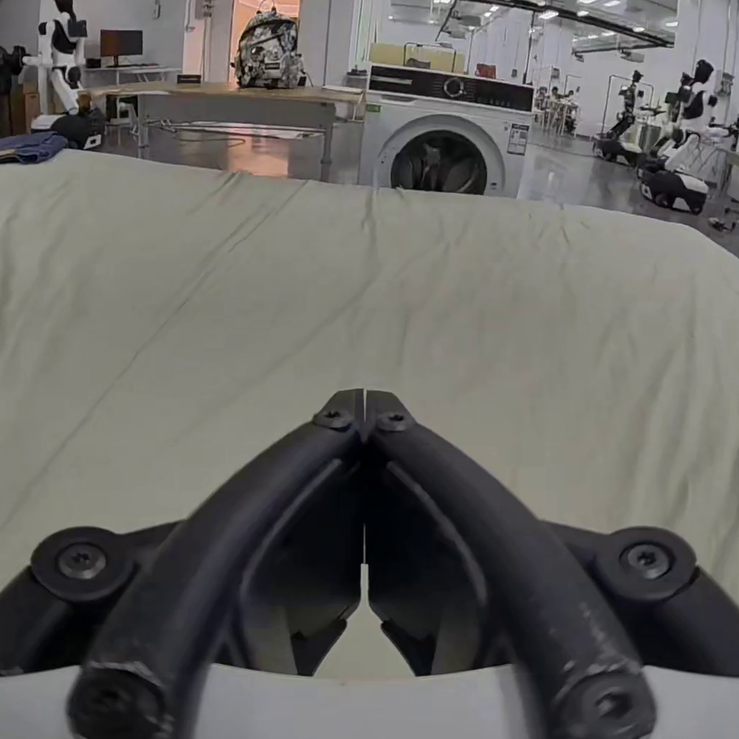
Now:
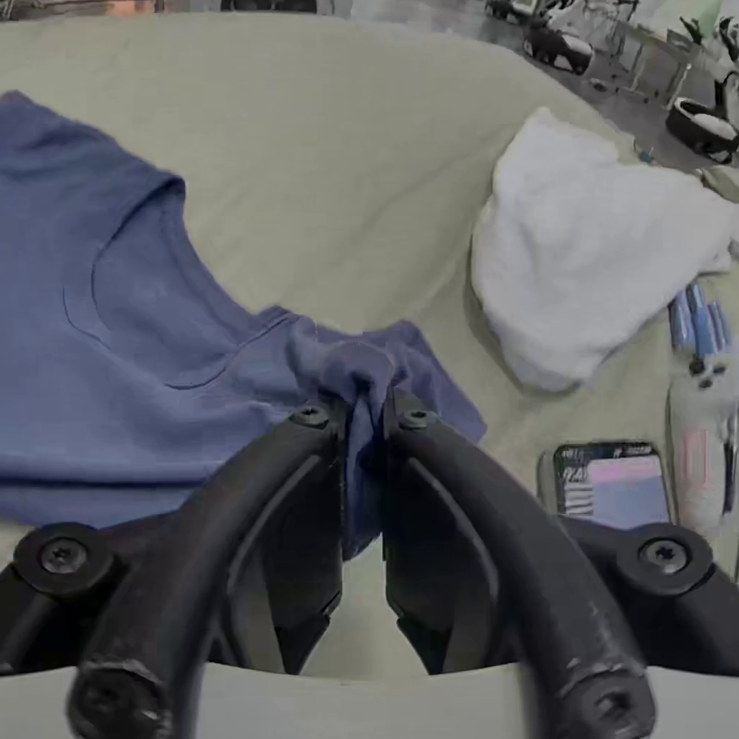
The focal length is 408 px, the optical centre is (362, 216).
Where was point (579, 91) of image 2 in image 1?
[700, 233]
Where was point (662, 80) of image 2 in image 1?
out of view
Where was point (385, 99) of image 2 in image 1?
[670, 329]
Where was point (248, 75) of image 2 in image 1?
[540, 302]
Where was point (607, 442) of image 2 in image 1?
out of view
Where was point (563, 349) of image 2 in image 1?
out of view
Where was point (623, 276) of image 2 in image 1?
out of view
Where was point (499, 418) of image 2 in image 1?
out of view
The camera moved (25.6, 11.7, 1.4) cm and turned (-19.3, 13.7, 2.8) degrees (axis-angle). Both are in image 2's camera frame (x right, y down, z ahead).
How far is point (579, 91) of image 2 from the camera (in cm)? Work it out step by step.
In image 1: (700, 233)
Lens distortion: too large to triangulate
Estimated depth ≈ 327.2 cm
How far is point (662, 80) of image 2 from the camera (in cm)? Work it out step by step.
In image 1: out of view, so can't triangulate
Estimated depth ≈ 401.2 cm
